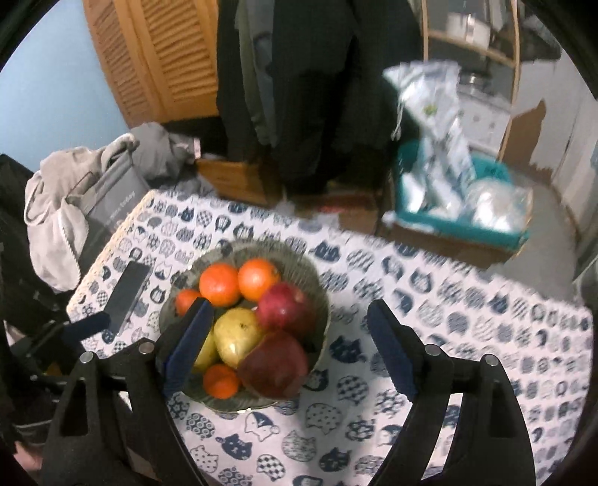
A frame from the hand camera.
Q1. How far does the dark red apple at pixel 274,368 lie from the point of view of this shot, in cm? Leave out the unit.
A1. 17.9

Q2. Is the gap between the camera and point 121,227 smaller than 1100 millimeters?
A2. yes

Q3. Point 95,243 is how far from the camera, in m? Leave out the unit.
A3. 0.448

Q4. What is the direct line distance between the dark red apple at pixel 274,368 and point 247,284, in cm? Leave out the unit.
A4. 13.4

